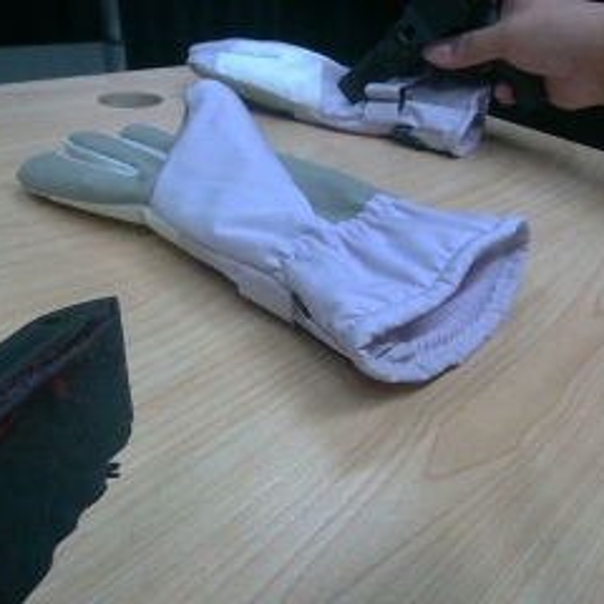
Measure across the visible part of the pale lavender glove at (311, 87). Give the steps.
Real size ≈ 24.3 cm
Opposite edges: (190, 63), (483, 122)
Apparent size = √((483 - 190)² + (122 - 63)²) = 299 px
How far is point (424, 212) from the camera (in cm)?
22.4
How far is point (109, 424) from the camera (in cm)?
8.2
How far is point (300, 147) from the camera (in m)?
0.387
